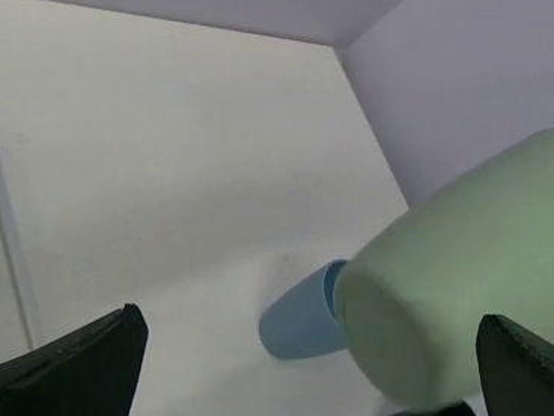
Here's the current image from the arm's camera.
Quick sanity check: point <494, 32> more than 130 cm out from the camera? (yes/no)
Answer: No.
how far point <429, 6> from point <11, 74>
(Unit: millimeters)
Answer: About 578 mm.
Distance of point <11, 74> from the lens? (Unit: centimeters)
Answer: About 52 cm.
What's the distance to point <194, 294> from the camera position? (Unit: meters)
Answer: About 0.54 m.
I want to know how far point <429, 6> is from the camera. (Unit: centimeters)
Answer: About 85 cm.
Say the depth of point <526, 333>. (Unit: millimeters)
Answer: About 120 mm.
